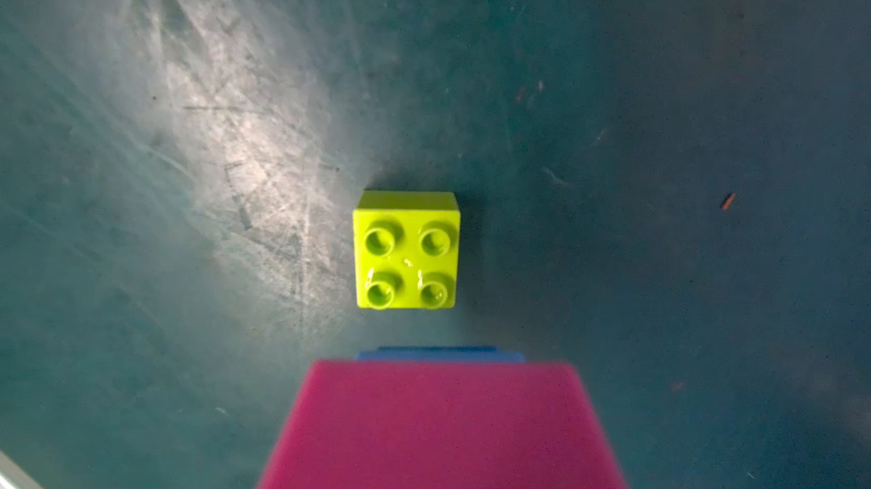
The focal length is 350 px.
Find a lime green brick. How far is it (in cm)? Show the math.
Location: (406, 225)
Opposite edges: (355, 249), (457, 249)
Apparent span = 457 − 355 = 102 px
Actual span ≈ 3.1 cm
Distance = focal length × actual span ÷ apparent span = 350 × 3.1 ÷ 102 = 10.6 cm
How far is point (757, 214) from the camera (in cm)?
13.0
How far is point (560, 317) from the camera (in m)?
0.142
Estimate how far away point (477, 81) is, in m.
0.110
